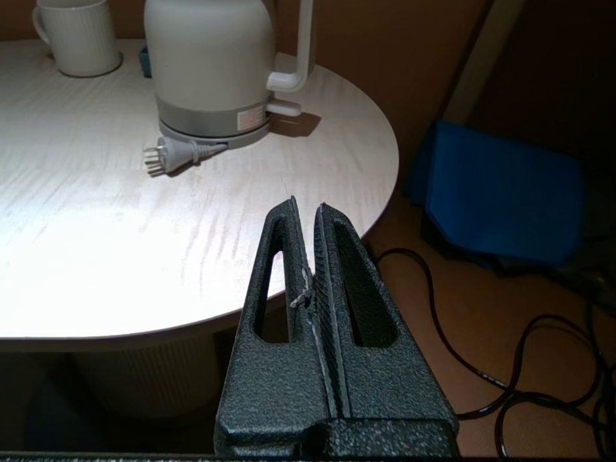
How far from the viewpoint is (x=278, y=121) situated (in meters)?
0.521

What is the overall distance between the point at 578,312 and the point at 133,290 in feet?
2.419

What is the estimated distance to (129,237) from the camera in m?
0.361

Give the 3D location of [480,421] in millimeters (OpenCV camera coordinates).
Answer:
(237, 263, 594)

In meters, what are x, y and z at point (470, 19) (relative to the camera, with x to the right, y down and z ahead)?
(0.290, -0.378, 0.766)

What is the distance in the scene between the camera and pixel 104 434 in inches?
31.54

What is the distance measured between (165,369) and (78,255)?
41.8 centimetres

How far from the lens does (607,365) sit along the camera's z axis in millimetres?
681

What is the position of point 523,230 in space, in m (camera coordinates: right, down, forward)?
(0.386, -0.001, 0.779)

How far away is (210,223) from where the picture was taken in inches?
15.01

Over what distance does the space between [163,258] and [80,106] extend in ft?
1.025

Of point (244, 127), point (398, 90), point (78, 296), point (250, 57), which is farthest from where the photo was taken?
point (398, 90)

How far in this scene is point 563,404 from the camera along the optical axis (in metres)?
0.625

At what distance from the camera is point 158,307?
310 mm

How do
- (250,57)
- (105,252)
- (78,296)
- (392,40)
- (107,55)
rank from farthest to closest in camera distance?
(392,40) → (107,55) → (250,57) → (105,252) → (78,296)

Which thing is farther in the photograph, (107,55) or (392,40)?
(392,40)

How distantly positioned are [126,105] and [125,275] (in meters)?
0.302

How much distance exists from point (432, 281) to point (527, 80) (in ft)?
1.380

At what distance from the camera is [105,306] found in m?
0.307

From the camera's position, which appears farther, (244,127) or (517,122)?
(517,122)

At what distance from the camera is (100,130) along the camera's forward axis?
0.489m

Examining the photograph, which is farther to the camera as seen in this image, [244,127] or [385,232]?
[385,232]

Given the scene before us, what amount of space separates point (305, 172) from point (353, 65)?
0.449m
